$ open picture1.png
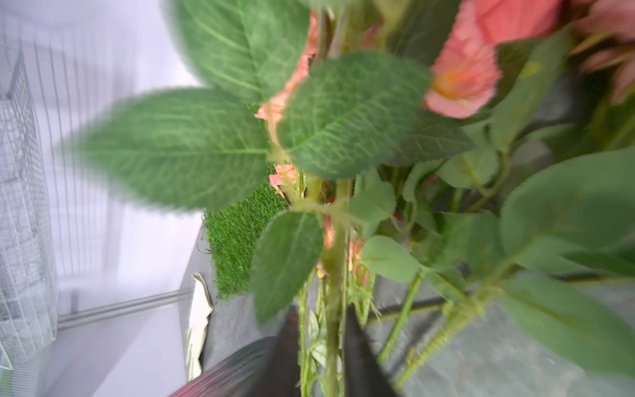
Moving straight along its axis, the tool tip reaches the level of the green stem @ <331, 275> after 13 mm.
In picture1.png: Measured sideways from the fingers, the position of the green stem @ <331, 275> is 6 mm right.
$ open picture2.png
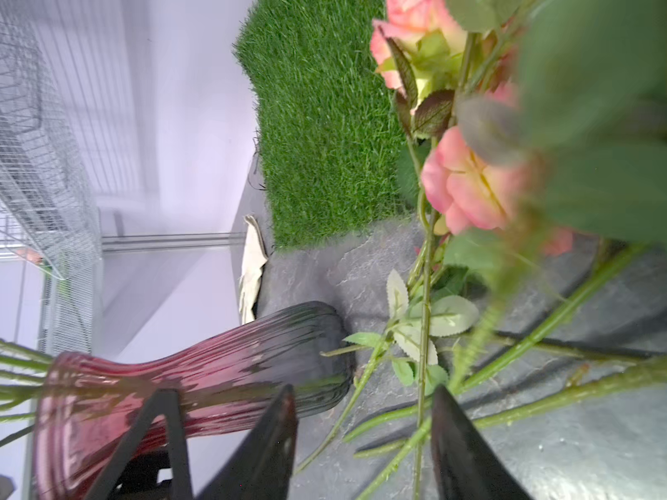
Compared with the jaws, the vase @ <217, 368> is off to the left.
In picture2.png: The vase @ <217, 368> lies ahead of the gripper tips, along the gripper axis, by 110 mm.
